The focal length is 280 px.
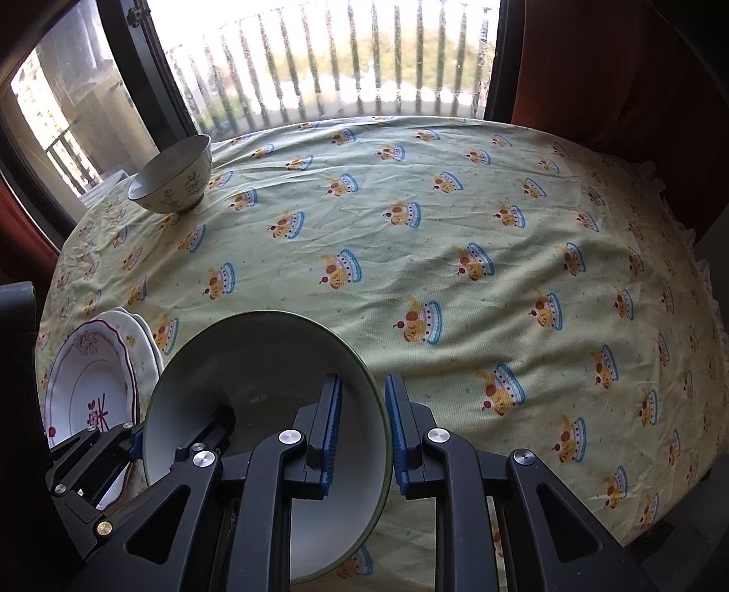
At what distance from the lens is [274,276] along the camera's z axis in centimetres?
24.0

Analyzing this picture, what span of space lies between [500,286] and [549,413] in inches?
4.46

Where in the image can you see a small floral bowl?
(171, 176)

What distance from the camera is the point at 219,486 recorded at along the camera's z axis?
0.061 meters

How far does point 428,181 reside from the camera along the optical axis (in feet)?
0.934

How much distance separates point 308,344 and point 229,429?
0.072 meters

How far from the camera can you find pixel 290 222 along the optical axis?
26.8cm

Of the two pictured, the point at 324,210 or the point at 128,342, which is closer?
the point at 128,342

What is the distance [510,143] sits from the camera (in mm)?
326

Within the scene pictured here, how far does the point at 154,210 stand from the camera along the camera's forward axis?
0.252 metres

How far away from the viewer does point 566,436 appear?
160mm

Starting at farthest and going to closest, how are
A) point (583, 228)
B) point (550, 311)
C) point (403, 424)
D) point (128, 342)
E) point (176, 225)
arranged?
1. point (176, 225)
2. point (583, 228)
3. point (550, 311)
4. point (128, 342)
5. point (403, 424)

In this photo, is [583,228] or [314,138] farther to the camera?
[314,138]

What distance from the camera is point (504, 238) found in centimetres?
24.2

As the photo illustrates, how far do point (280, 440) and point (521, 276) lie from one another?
0.762 feet

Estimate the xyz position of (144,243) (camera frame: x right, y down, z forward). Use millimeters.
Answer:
(-293, -92, 285)

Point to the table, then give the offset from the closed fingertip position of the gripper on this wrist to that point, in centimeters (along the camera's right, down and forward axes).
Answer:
(501, 237), offset (13.4, -10.9, 11.3)

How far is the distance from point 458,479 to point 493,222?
10.20 inches

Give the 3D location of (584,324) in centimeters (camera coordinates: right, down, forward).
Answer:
(20.3, 1.1, 19.7)
